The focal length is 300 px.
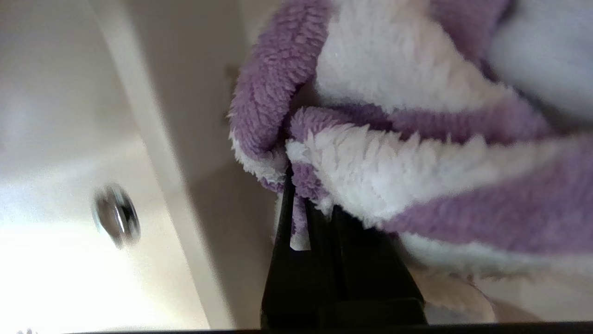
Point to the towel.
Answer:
(416, 176)

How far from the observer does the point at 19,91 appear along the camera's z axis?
0.215 meters
